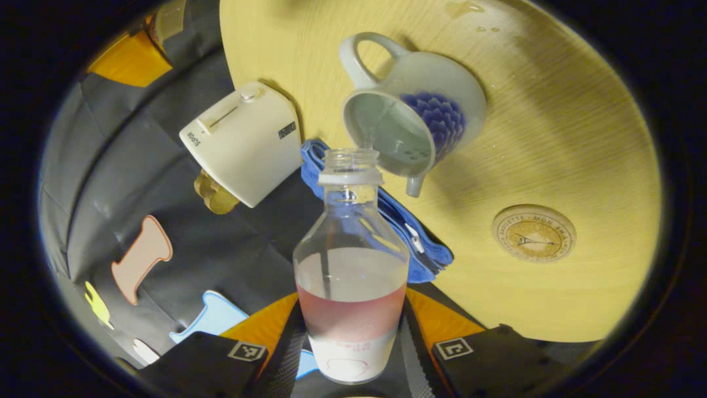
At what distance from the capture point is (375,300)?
8.7 centimetres

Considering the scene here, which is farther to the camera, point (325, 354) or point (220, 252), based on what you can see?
point (220, 252)

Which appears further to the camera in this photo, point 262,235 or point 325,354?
point 262,235

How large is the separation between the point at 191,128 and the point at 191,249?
1.173 feet

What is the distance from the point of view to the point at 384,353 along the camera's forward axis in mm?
102

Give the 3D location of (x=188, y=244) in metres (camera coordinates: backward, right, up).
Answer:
(-0.396, -0.416, -0.128)

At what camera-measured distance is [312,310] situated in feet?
0.307

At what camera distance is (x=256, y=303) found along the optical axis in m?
0.421

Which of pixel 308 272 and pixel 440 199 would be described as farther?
pixel 440 199

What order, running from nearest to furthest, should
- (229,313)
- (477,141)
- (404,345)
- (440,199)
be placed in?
(404,345), (477,141), (440,199), (229,313)

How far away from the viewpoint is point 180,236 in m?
0.393

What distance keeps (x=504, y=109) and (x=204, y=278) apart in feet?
2.085

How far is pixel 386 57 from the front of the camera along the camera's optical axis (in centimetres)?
13.6

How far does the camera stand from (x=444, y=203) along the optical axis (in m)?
0.243

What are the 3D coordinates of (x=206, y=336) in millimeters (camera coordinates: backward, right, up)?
(-58, -67, -71)

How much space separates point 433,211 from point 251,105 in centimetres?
31.5

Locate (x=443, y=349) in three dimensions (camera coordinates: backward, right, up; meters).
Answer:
(-0.057, 0.037, -0.068)

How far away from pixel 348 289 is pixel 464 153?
6.29 inches

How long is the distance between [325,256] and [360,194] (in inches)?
1.40

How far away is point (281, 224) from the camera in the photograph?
18.78 inches

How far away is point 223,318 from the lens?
37.5cm

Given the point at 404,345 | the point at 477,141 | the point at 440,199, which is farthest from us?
the point at 440,199

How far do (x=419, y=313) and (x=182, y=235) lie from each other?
55.9 centimetres
